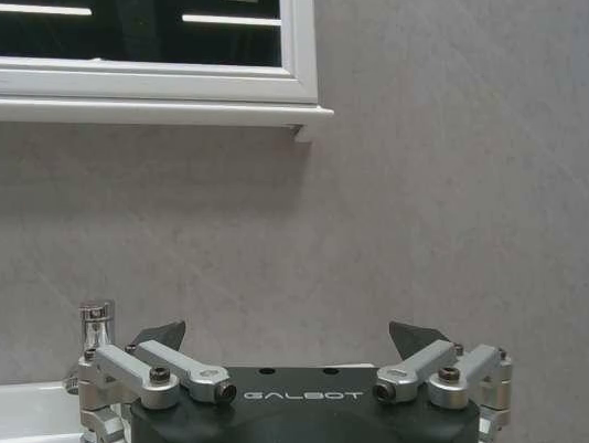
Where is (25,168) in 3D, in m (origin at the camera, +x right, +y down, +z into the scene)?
(-0.404, -0.080, 0.622)

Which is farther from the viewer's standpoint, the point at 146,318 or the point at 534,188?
the point at 534,188

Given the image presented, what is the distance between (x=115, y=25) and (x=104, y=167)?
202 millimetres

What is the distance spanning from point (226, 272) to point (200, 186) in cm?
14.2

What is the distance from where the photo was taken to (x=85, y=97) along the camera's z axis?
552mm

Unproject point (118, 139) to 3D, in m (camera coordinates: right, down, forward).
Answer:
(-0.273, -0.127, 0.655)

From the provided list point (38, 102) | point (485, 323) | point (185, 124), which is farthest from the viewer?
point (485, 323)

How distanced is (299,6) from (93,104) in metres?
0.316

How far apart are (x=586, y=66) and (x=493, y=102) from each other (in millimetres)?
211

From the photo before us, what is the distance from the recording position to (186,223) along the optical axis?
0.664 meters

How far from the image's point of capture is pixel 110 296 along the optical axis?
62.9 cm

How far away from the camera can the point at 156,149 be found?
0.665 m

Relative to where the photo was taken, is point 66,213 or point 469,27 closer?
point 66,213

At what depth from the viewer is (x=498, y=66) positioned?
2.656ft

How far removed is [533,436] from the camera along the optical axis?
74.5 cm

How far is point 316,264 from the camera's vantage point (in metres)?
0.700

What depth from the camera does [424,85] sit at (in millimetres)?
775

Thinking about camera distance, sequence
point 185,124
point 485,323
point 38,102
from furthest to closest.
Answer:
point 485,323 > point 185,124 > point 38,102

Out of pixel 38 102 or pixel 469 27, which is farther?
pixel 469 27

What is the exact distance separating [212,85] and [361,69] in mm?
294

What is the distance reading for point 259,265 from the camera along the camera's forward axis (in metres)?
0.681

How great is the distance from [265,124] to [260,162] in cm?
8.4

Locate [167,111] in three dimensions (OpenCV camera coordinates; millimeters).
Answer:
(-171, -147, 569)
